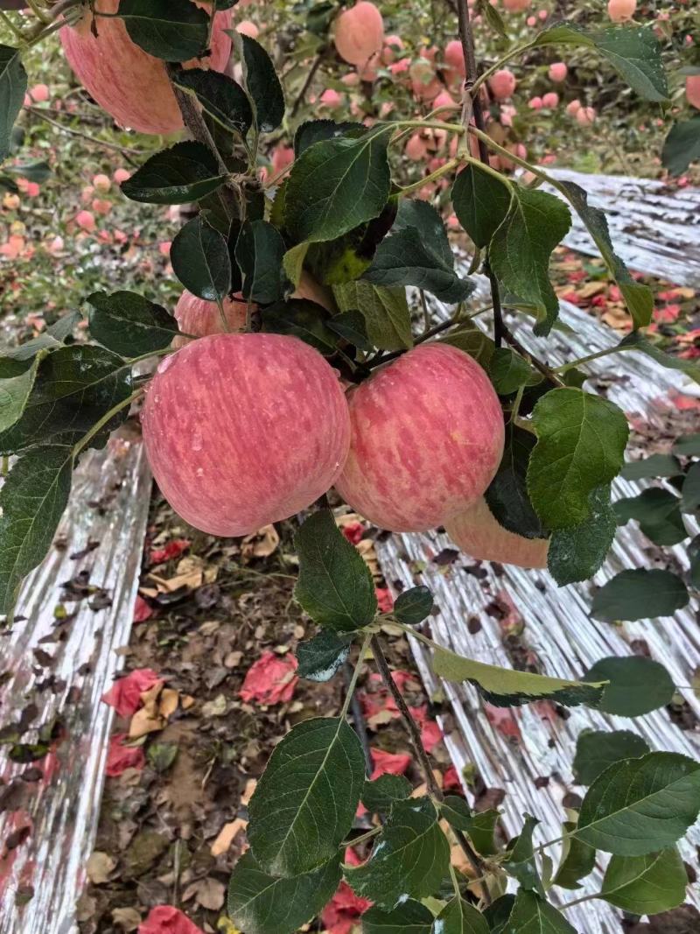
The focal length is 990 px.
How far into the scene is the twig near (x=423, y=757), counting from the camera, in cm? Roughly is fine. Leave out the unit.
Answer:
47
Roughly how far is the twig near (x=423, y=757) from the green leaf near (x=512, y=682) in the actual scene, in cm? Roughly is fine. Leave out the unit.
Answer:
8
Depth reading at the red apple near (x=243, y=431), in cm? Roughly is fine. Leave out the unit.
Answer:
41
How far into the scene is the green leaf near (x=512, y=682), counting from the camera, in cm? Roughly is fine. Leave out the unit.
Answer:
42
